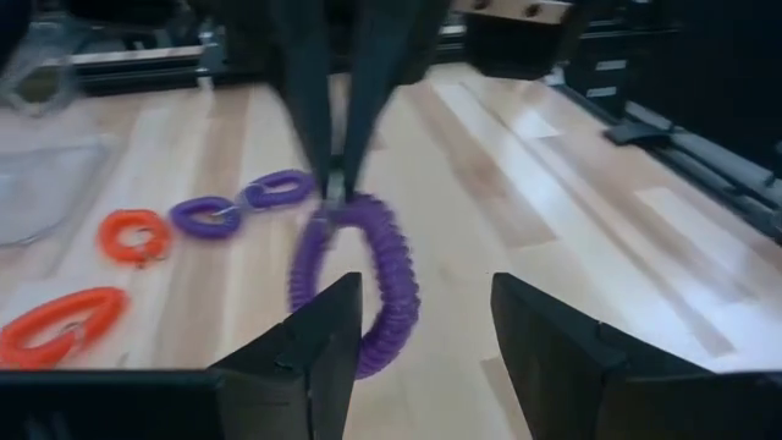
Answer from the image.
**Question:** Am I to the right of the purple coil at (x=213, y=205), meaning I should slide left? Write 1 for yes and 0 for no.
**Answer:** 1

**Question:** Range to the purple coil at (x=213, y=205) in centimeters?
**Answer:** around 30.5 centimetres

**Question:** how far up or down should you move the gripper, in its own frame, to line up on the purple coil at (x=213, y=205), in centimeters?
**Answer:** 3.6 centimetres down

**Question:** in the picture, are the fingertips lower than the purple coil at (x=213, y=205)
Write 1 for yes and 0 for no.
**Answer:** 1

